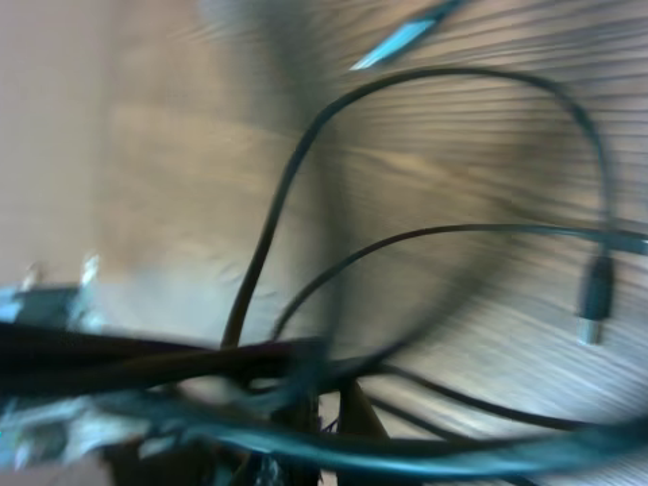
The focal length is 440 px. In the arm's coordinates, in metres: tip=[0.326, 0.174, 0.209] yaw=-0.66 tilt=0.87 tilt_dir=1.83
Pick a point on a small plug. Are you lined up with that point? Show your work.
Small plug: pixel (596, 305)
Where the gripper would land if lowered straight down: (596, 317)
Offset right in the picture ≈ 0.000 m
Offset up in the picture ≈ 0.008 m
Picture right, in the arm's axes = (cos(yaw), sin(yaw)) = (cos(-0.66), sin(-0.66)) = (0.790, -0.613)
Picture up, in the arm's axes = (-sin(yaw), cos(yaw)) = (0.613, 0.790)
Move = offset right × picture right + offset up × picture up = 0.000 × (0.790, -0.613) + 0.008 × (0.613, 0.790) = (0.005, 0.006) m
New position = tip + move = (0.326, 0.174) + (0.005, 0.006) = (0.331, 0.180) m
Distance to move = √(0.005² + 0.006²) = 0.008 m
Lined up (within 0.02 m)? 0.008 < 0.02, so yes
